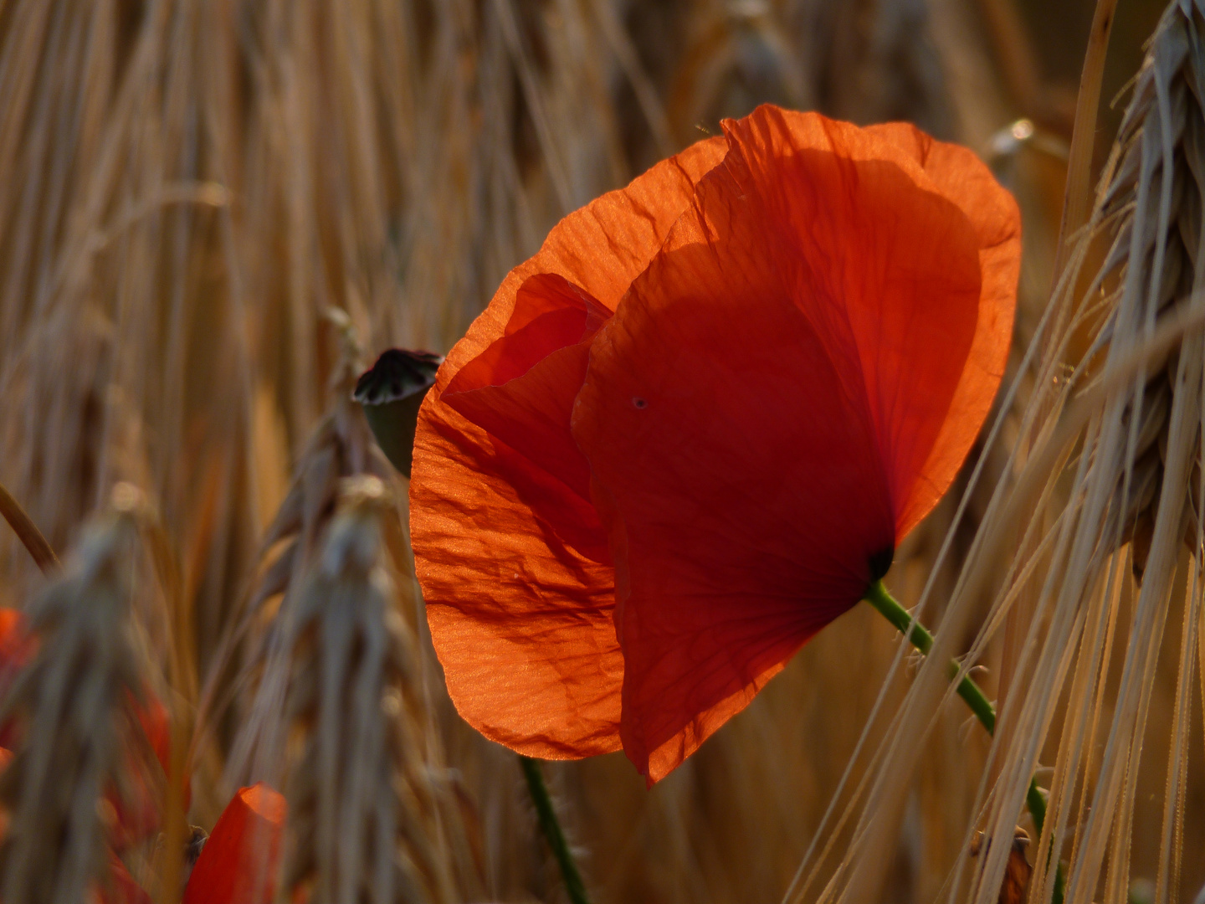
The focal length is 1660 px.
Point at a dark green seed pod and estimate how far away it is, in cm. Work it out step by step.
Pixel: (397, 400)
Edge pixels: (393, 465), (402, 348)
Apparent size = sqrt((402 - 393)**2 + (465 - 348)**2) = 117 px
True size ~ 1.3 cm
Distance = focal length * true size / apparent size = 1660 * 1.3 / 117 = 18.4 cm
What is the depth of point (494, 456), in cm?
16.4
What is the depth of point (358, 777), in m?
0.15
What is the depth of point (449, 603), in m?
0.17
